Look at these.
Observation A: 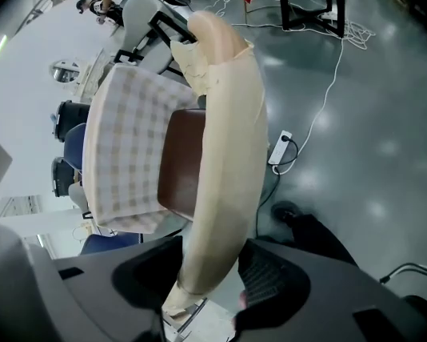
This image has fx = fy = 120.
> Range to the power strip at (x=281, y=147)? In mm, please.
The power strip at (x=281, y=147) sits about 611 millimeters away.
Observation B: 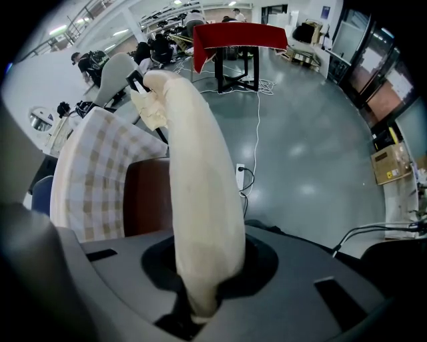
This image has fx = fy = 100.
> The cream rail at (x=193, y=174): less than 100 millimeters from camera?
Yes
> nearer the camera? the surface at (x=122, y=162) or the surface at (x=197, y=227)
The surface at (x=197, y=227), I think.
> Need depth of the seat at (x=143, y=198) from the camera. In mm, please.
Looks like 327 millimeters.
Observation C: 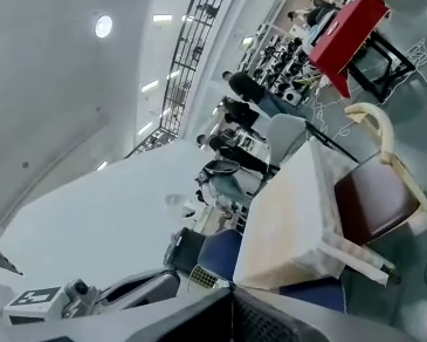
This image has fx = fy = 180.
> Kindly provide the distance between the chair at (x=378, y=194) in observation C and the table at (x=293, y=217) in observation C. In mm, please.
Estimated: 373 millimeters.
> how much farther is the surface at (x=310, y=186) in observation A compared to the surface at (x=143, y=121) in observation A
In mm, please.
The surface at (x=310, y=186) in observation A is farther by 115 millimeters.
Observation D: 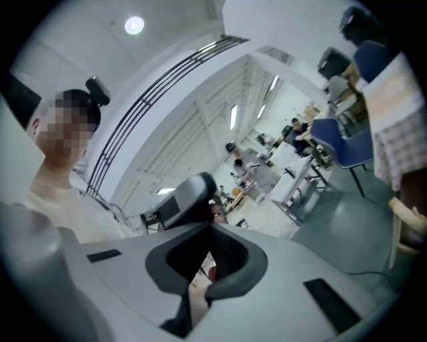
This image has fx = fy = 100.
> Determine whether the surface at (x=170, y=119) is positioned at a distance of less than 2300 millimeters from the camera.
Yes
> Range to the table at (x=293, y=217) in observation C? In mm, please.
Roughly 639 millimeters from the viewpoint.
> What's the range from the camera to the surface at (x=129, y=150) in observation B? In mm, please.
348 millimeters from the camera.
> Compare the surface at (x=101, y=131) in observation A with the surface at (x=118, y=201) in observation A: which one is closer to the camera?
The surface at (x=101, y=131) in observation A is nearer.
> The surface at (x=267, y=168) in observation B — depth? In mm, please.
Estimated at 703 millimeters.
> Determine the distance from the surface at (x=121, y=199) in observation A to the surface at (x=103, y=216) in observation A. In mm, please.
About 101 millimeters, straight-line.
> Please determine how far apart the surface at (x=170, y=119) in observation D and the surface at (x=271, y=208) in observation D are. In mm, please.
approx 3101 millimeters
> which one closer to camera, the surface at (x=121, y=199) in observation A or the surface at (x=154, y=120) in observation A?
The closer one is the surface at (x=121, y=199) in observation A.
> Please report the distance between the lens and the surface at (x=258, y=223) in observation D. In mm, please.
Estimated at 2466 millimeters.
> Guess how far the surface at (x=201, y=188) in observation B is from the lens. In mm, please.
Approximately 63 millimeters.
